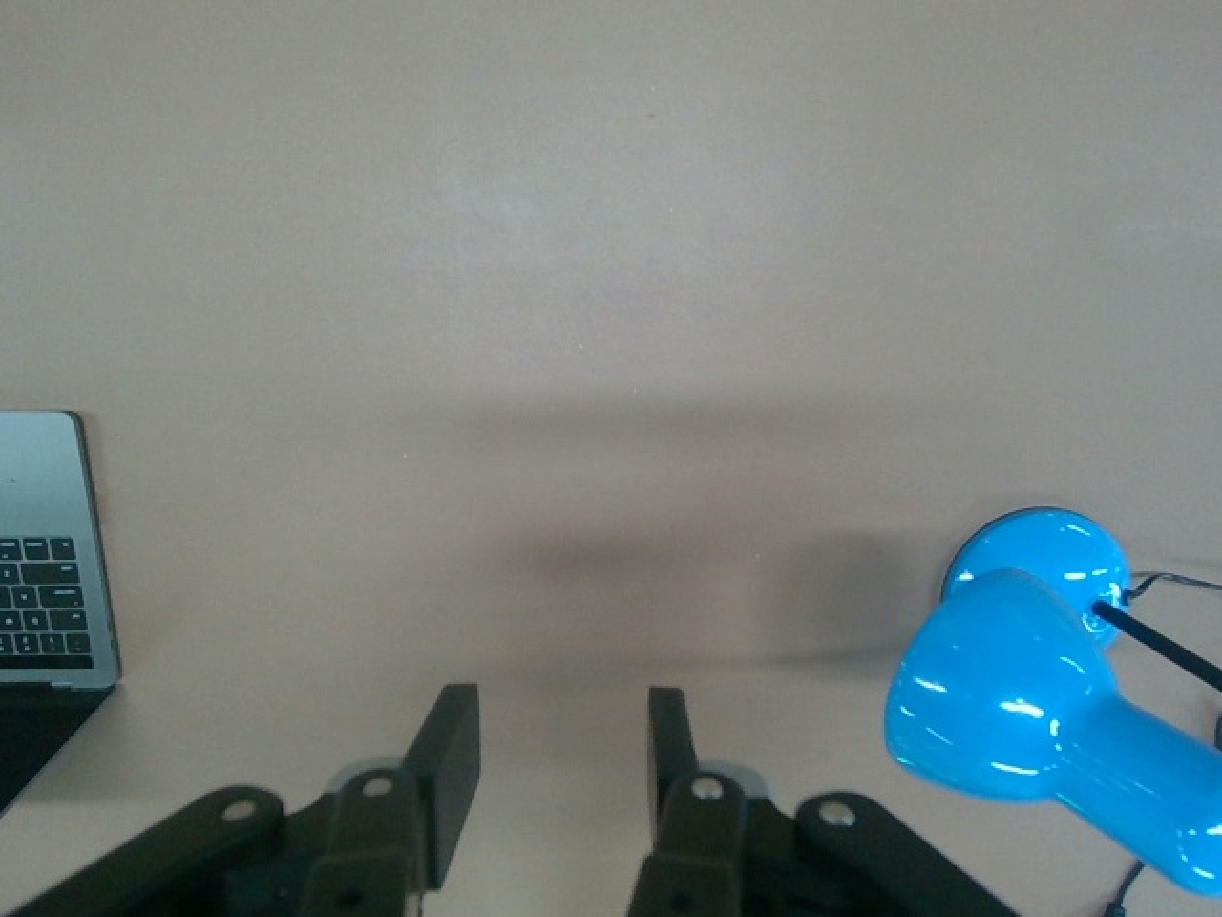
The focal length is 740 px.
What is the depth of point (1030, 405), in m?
0.534
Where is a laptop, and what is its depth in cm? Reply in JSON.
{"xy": [58, 629], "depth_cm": 54.3}
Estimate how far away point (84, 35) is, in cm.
46.9
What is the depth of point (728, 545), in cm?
55.1
